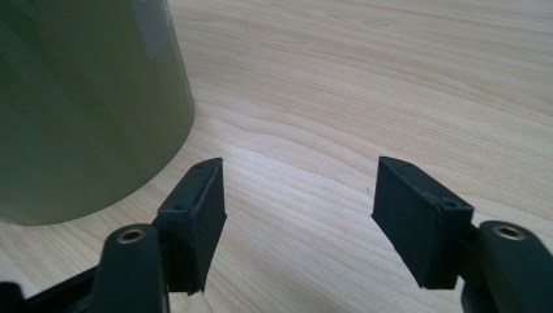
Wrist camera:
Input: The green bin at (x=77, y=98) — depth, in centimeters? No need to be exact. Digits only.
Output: 13
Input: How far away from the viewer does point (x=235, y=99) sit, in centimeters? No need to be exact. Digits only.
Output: 23
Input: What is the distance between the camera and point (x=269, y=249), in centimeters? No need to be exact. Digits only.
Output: 15
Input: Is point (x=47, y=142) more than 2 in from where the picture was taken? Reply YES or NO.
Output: YES.
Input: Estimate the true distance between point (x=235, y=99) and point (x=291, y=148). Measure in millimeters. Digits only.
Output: 70
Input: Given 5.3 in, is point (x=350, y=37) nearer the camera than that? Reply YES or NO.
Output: NO.
